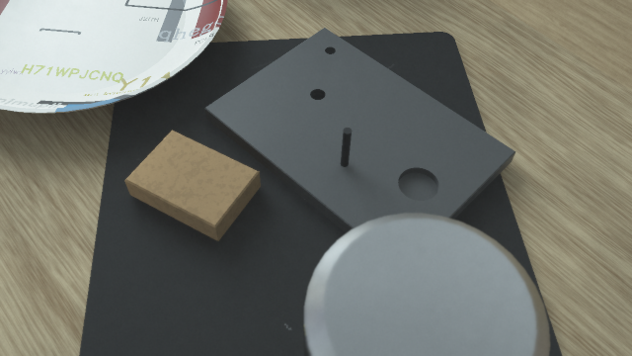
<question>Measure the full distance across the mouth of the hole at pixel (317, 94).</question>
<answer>0.3 inches</answer>
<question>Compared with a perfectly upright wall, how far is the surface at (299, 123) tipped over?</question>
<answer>90°</answer>
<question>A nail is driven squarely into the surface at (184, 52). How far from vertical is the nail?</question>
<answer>28°</answer>
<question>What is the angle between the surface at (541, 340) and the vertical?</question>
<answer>45°</answer>
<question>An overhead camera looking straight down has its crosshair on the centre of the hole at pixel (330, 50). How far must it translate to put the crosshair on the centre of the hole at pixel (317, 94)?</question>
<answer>1.4 inches</answer>
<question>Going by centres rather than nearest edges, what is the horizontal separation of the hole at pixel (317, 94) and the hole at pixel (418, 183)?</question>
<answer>3.1 inches</answer>
